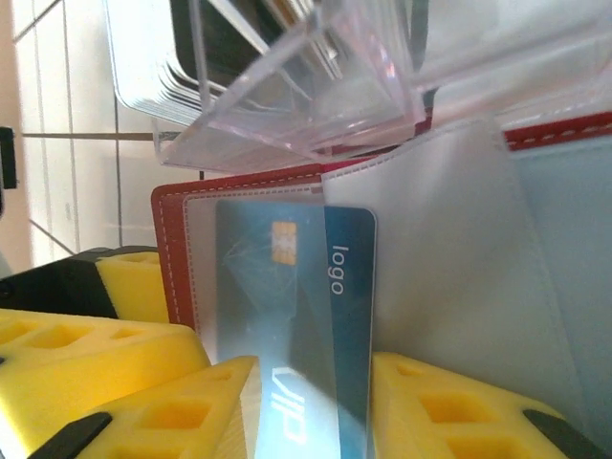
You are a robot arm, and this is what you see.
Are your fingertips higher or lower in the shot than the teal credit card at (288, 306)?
lower
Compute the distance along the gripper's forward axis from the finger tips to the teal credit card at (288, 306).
1.0 cm
